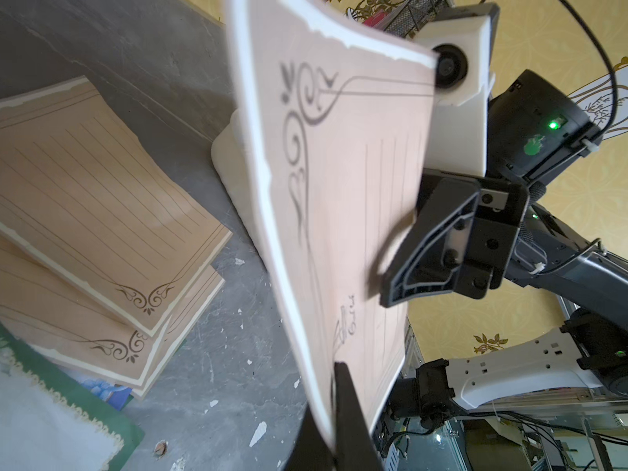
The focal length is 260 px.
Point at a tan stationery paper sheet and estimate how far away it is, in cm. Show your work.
Location: (55, 174)
Edge pixels: (31, 255), (125, 125)
Size in the image = √((125 − 31)² + (255 − 125)²) = 160 px
True size ≈ 12.7 cm
Depth = focal length × true size ÷ size in the image = 260 × 12.7 ÷ 160 = 20.6 cm
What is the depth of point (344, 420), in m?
0.067
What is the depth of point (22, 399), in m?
0.151
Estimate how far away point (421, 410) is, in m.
0.469
